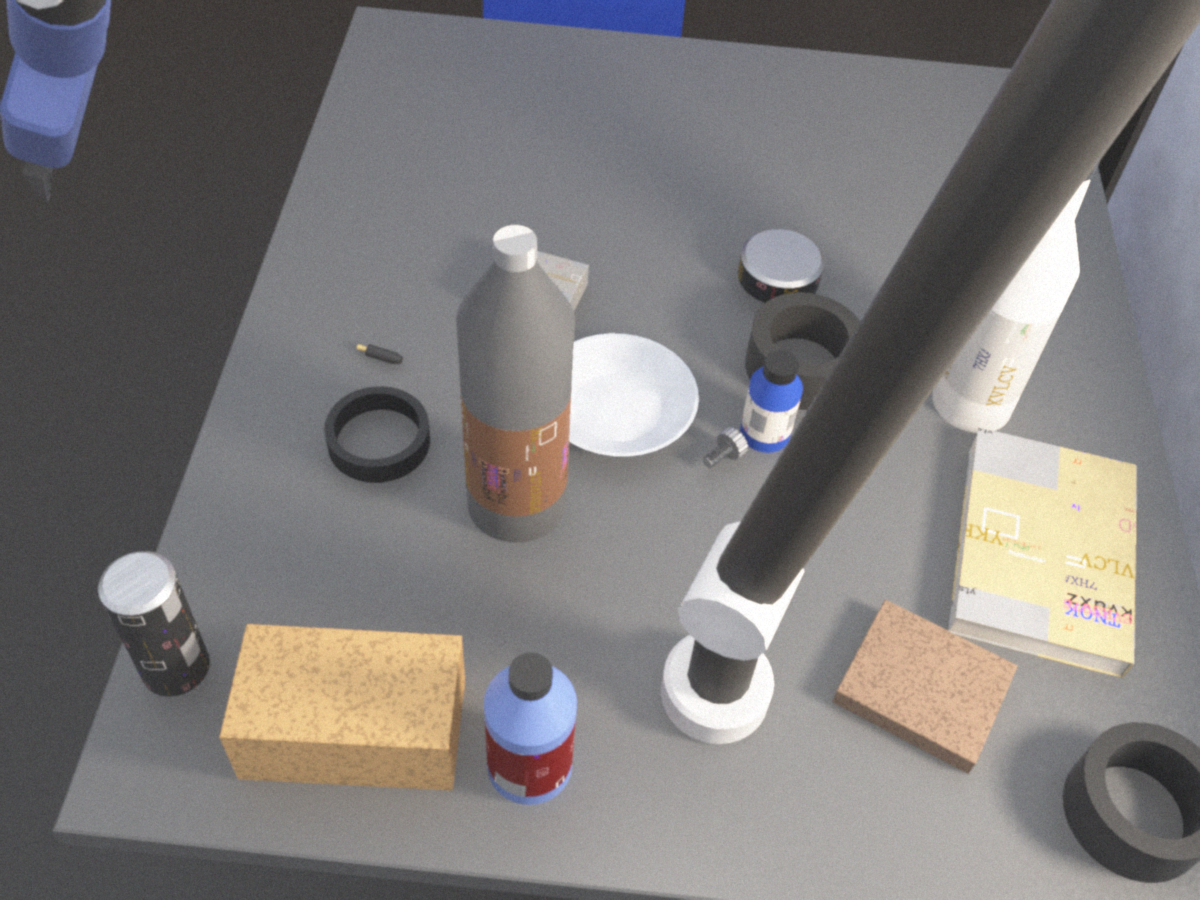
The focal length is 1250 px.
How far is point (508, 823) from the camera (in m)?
0.931
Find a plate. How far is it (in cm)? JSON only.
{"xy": [629, 395], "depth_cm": 118.8}
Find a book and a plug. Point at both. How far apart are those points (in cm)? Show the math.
Book: pixel (1047, 553), depth ≈ 107.3 cm
Plug: pixel (381, 354), depth ≈ 119.5 cm
Difference in the image plane ≈ 61.9 cm
Depth difference = 119.5 − 107.3 = 12.2 cm
Straight-line distance = √(difference in the image plane² + depth difference²) = √(61.9² + 12.2²) = 63.1 cm
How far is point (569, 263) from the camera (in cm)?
125.9
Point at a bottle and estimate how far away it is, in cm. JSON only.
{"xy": [772, 403], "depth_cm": 110.4}
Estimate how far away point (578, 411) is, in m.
1.172
